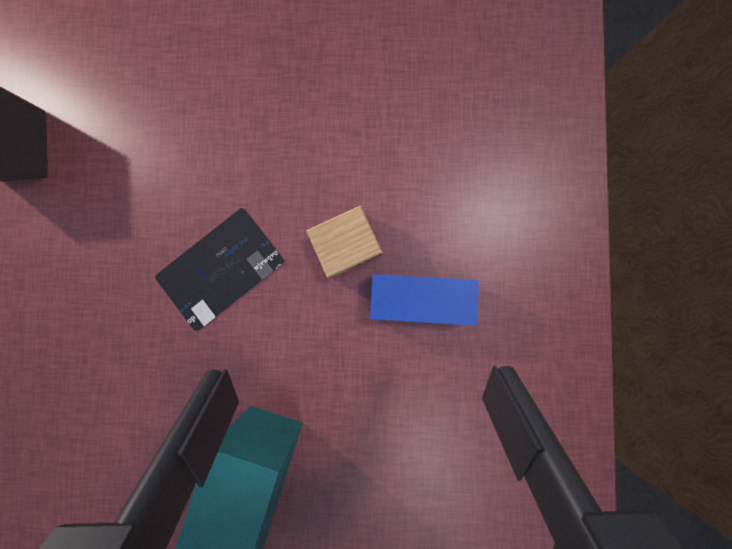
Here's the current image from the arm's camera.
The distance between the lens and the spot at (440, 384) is 20 cm.
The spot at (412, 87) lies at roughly 21 cm from the camera.
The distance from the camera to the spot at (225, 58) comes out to 21 cm.
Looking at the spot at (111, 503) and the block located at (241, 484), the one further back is the spot at (111, 503).
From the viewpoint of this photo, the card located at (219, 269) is 20 cm away.
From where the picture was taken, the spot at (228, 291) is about 20 cm away.
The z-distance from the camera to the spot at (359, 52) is 21 cm.
